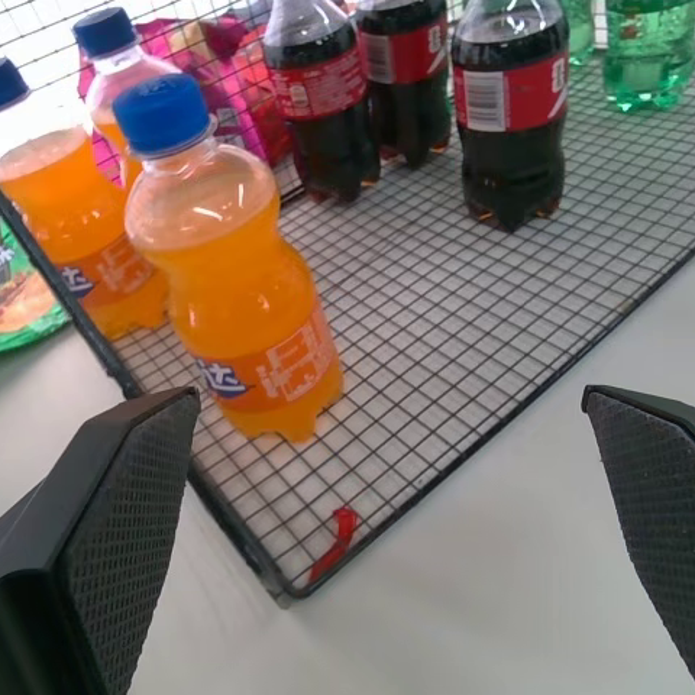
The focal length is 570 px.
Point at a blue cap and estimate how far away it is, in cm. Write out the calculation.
Location: (162, 116)
Edge pixels: (121, 128), (203, 101)
Span in pixels = √((203 - 121)² + (128 - 101)²) = 86 px
Actual span ≈ 2.7 cm
Distance from the camera = focal length · actual span / span in pixels = 570 · 2.7 / 86 = 17.9 cm
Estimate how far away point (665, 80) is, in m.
0.39
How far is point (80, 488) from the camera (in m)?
0.07
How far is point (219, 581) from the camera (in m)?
0.23
